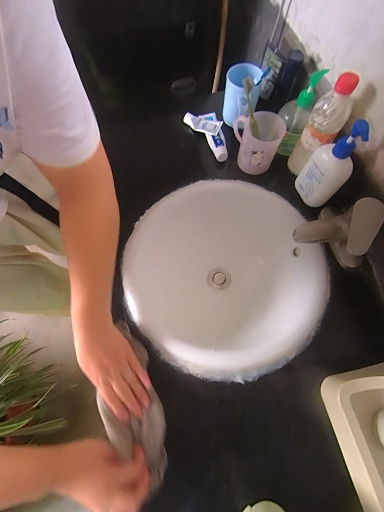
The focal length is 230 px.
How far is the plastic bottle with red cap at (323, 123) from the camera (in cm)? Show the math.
Endpoints: (356, 73), (291, 173)
Physical size ≈ 24.0 cm
Size in pixels = √((356 − 291)² + (173 − 73)²) = 119 px
Distance from the camera = focal length × physical size / size in pixels = 230 × 24.0 / 119 = 46.4 cm
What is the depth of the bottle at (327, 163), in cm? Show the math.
Endpoints: (369, 124), (300, 198)
Physical size ≈ 19.4 cm
Size in pixels = √((369 − 300)² + (198 − 124)²) = 101 px
Distance from the camera = focal length × physical size / size in pixels = 230 × 19.4 / 101 = 44.2 cm
